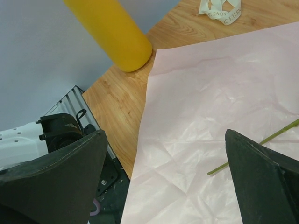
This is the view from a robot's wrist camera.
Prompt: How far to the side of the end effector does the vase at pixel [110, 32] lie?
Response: left: 13.1 centimeters

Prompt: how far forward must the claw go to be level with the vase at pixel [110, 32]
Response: 37.5 centimeters

